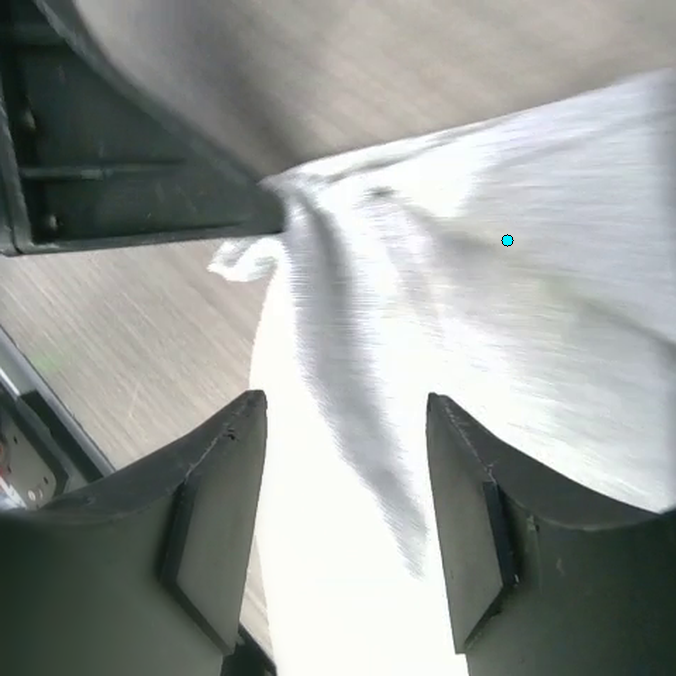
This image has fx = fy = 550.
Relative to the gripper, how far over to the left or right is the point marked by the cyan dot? Around 2.0 inches to the right.
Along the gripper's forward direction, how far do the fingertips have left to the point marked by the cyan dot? Roughly 2.1 inches.
